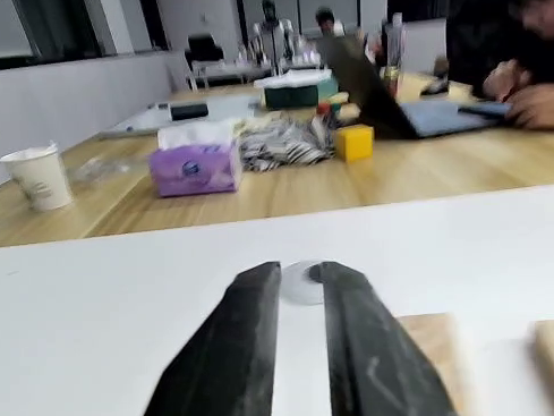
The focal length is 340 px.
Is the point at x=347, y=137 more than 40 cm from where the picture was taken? Yes.
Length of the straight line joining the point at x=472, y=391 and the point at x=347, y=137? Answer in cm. Straight line: 48 cm.
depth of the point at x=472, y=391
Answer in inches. The depth is 7 in.
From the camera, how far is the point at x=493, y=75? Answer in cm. The depth is 77 cm.
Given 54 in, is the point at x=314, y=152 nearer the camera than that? Yes.
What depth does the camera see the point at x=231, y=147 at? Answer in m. Close to 0.55 m.
